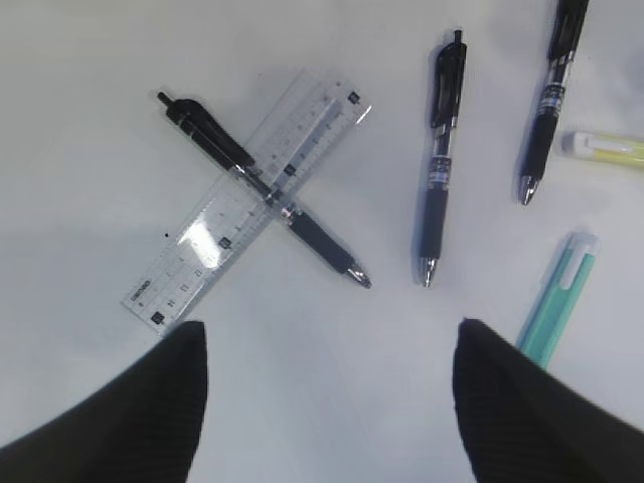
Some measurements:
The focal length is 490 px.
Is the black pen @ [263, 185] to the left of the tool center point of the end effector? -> yep
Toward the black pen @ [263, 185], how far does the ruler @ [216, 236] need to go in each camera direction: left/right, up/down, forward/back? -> right 23 mm, up 27 mm, forward 2 mm
